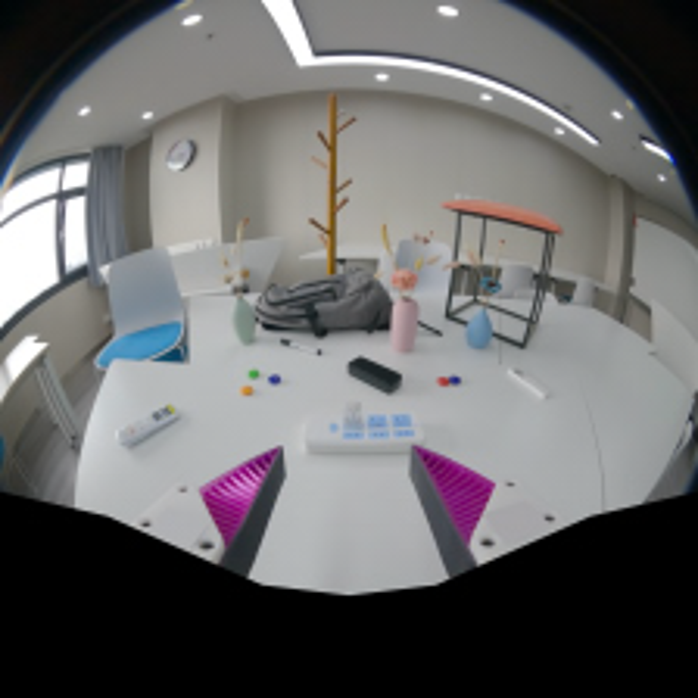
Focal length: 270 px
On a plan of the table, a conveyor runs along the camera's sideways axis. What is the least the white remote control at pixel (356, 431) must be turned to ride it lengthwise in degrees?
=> 0
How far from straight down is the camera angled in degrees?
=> 61
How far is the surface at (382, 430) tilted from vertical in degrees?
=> 88
